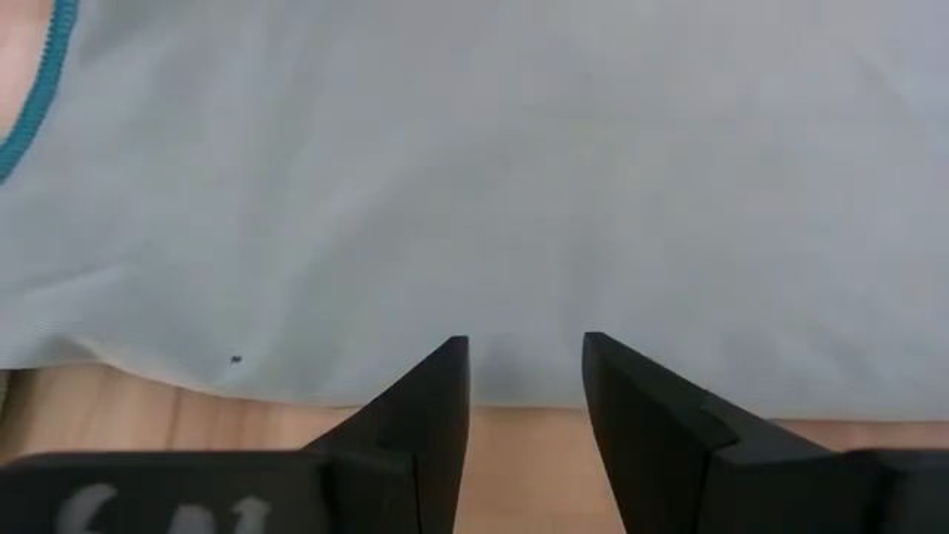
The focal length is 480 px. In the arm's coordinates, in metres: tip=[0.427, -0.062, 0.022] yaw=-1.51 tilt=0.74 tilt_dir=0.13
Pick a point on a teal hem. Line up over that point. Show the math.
Teal hem: pixel (61, 28)
Spot straight below the gripper: (521, 375)
Offset right in the image: about -0.173 m
Offset up in the image: about 0.135 m
Image right, in the arm's axes = (cos(yaw), sin(yaw)) = (cos(-1.51), sin(-1.51)) = (0.061, -0.998)
Image up, in the arm's axes = (-sin(yaw), cos(yaw)) = (0.998, 0.061)
Move = offset right * image right + offset up * image up = -0.173 * (0.061, -0.998) + 0.135 * (0.998, 0.061) = (0.124, 0.181) m
New position = tip + move = (0.427, -0.062) + (0.124, 0.181) = (0.551, 0.119) m
Distance to move = sqrt(0.124^2 + 0.181^2) = 0.219 m
Already lined up (within 0.02 m)? 0.219 >= 0.02, so no
